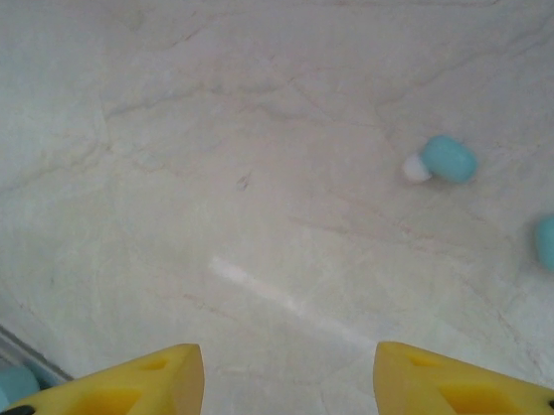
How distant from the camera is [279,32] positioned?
0.183 meters

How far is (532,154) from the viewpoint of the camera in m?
0.149

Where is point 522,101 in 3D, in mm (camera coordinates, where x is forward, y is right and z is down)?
(149, 95, -41)

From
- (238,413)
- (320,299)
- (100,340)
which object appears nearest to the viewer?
(320,299)

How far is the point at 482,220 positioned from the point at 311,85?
9.4 centimetres

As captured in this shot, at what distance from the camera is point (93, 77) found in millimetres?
226

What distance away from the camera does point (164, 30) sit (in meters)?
0.207

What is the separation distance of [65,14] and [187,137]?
112 millimetres

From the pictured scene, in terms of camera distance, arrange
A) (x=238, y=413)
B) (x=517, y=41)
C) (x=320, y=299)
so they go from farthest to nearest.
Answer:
(x=238, y=413)
(x=320, y=299)
(x=517, y=41)

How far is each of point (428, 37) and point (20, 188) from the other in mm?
256

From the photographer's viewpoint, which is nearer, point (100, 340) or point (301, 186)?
point (301, 186)

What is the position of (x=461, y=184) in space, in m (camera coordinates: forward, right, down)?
(0.159, 0.076, -0.010)

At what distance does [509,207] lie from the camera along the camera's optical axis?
0.153m

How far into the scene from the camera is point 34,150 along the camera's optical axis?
0.815ft

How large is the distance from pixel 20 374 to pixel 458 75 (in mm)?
312

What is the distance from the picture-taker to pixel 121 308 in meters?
0.231

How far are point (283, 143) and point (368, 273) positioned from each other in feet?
0.236

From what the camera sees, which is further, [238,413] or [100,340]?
[100,340]

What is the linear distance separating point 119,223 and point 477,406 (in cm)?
20.4

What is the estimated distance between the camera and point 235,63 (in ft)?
0.633

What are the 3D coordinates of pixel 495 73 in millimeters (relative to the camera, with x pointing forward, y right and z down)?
(152, 86, -52)

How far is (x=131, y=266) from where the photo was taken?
0.225 meters

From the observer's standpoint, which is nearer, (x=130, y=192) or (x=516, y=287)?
(x=516, y=287)
